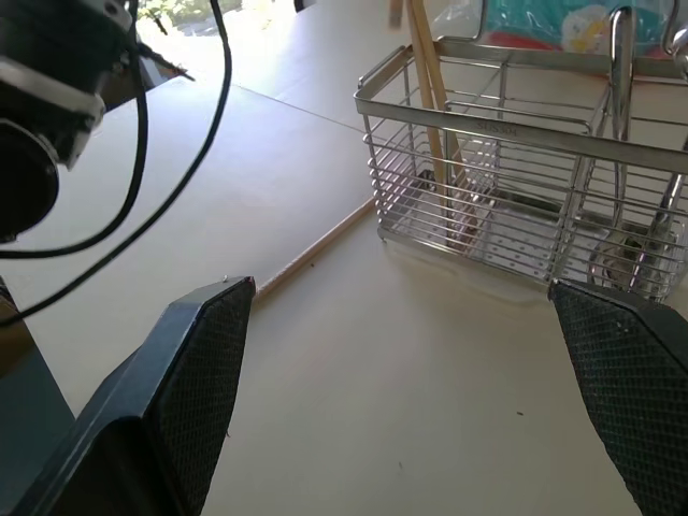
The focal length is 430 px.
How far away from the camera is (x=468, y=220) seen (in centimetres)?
34.8

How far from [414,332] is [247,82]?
535 millimetres

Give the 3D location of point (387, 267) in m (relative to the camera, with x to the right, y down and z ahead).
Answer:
(0.041, 0.008, 0.358)

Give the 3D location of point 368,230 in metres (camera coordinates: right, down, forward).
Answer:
(0.027, -0.025, 0.394)

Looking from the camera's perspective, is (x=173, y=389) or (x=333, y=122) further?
(x=333, y=122)

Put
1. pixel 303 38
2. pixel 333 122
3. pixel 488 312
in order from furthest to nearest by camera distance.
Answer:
pixel 303 38 > pixel 333 122 > pixel 488 312

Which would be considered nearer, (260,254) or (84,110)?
(84,110)

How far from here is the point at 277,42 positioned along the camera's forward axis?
76.6cm

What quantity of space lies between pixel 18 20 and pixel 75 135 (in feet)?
0.185

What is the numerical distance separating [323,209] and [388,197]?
3.01 inches

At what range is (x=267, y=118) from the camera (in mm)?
583

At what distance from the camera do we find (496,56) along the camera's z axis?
0.851 feet

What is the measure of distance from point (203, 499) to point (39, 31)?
228 mm

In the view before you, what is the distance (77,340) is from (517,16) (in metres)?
0.595

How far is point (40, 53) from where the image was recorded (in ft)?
0.658

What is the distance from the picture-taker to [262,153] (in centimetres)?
52.3

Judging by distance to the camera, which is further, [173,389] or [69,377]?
[69,377]

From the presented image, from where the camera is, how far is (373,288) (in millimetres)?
345

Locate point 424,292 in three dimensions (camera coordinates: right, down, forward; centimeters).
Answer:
(6.6, 2.8, 33.3)

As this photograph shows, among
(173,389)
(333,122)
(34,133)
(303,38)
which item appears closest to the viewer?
(173,389)

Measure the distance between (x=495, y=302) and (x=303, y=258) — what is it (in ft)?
0.539

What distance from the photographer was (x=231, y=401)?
0.083 m

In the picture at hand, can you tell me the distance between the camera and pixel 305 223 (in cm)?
41.7
